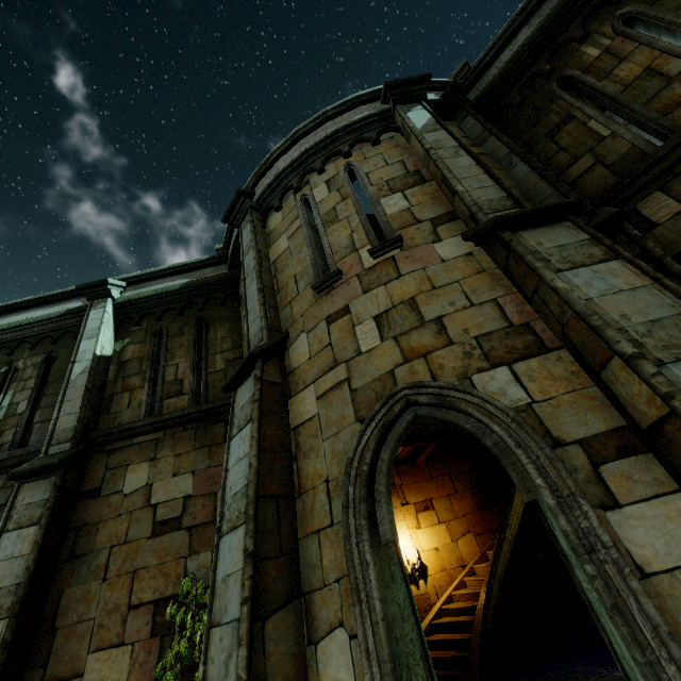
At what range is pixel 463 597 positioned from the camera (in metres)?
8.69

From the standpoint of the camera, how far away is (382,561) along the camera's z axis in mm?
3168

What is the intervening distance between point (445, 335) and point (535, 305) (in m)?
0.98

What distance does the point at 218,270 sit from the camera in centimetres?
910

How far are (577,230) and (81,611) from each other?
26.8 ft

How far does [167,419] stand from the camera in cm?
663

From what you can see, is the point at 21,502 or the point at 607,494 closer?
the point at 607,494

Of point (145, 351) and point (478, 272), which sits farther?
point (145, 351)

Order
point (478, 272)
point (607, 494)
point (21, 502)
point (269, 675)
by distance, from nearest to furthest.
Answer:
point (607, 494) < point (269, 675) < point (478, 272) < point (21, 502)

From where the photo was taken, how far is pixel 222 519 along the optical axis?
401 centimetres

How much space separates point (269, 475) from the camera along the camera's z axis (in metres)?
3.96

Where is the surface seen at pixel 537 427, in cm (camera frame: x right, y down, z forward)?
(173, 76, 298)

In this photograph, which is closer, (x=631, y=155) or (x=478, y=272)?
(x=478, y=272)

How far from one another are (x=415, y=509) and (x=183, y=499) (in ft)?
25.3

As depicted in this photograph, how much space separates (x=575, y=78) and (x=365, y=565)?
7638 millimetres

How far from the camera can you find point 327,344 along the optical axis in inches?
185

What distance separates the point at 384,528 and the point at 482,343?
84.0 inches

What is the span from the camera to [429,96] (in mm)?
6832

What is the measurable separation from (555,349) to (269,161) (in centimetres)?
685

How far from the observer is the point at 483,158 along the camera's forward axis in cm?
587

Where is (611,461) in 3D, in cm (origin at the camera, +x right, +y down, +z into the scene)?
(214, 96, 270)

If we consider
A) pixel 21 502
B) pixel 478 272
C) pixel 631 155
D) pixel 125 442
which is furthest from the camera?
pixel 125 442

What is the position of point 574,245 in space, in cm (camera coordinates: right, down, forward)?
(241, -98, 352)
